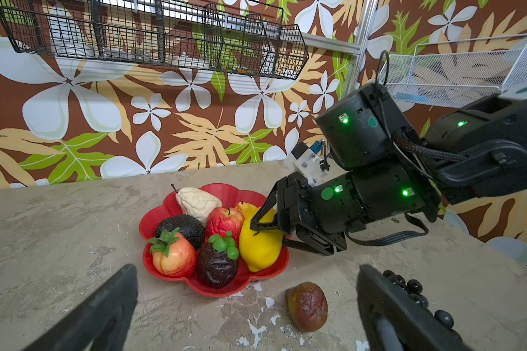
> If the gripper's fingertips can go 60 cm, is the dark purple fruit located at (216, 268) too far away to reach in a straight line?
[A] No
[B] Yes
[A] No
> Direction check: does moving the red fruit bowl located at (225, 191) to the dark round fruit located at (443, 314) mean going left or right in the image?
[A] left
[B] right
[B] right
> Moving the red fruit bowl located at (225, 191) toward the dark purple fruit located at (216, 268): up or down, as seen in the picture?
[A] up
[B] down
[B] down
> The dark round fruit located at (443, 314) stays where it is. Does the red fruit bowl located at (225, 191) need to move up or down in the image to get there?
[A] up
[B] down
[B] down
